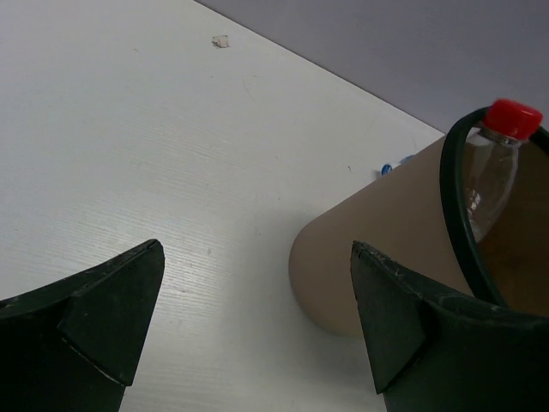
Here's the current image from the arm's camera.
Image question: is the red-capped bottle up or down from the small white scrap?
Down

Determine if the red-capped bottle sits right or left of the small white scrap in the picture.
Right

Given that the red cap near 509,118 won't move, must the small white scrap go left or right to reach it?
Right

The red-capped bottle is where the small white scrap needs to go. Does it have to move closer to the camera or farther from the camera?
Closer

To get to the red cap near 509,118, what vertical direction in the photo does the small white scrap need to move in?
Down

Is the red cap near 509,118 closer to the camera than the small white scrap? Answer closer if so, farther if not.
Closer

